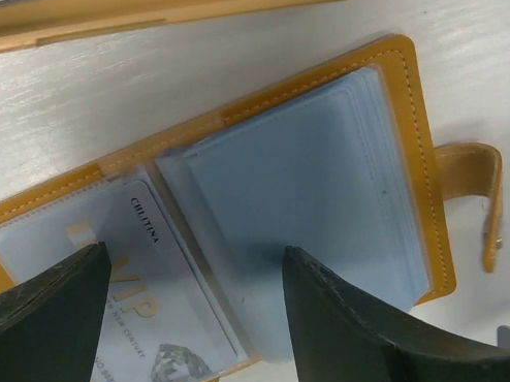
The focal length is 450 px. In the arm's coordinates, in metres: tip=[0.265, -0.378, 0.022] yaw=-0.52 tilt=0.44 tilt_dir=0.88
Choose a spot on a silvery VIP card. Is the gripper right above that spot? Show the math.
Silvery VIP card: at (166, 350)
Going straight down, the gripper lands at: (196, 251)
Error right in the image ≈ -0.012 m
Error up in the image ≈ -0.044 m
Image right, in the arm's axes = (cos(yaw), sin(yaw)) = (cos(-0.52), sin(-0.52)) = (0.868, -0.497)
Image up, in the arm's axes = (-sin(yaw), cos(yaw)) = (0.497, 0.868)
Move = error right × image right + error up × image up = -0.012 × (0.868, -0.497) + (-0.044) × (0.497, 0.868) = (-0.032, -0.032) m
Target = tip + move = (0.265, -0.378) + (-0.032, -0.032) = (0.233, -0.410) m
Distance to move = √((-0.032)² + (-0.032)²) = 0.045 m
Lined up (within 0.02 m)? 0.045 ≥ 0.02, so no
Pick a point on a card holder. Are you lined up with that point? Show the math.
Card holder: at (385, 59)
Going straight down, the gripper lands at: (196, 251)
Error right in the image ≈ 0.058 m
Error up in the image ≈ 0.061 m
Image right, in the arm's axes = (cos(yaw), sin(yaw)) = (cos(-0.52), sin(-0.52)) = (0.868, -0.497)
Image up, in the arm's axes = (-sin(yaw), cos(yaw)) = (0.497, 0.868)
Move = error right × image right + error up × image up = 0.058 × (0.868, -0.497) + 0.061 × (0.497, 0.868) = (0.081, 0.024) m
Target = tip + move = (0.265, -0.378) + (0.081, 0.024) = (0.346, -0.354) m
Distance to move = √(0.081² + 0.024²) = 0.084 m
Lined up (within 0.02 m)? 0.084 ≥ 0.02, so no
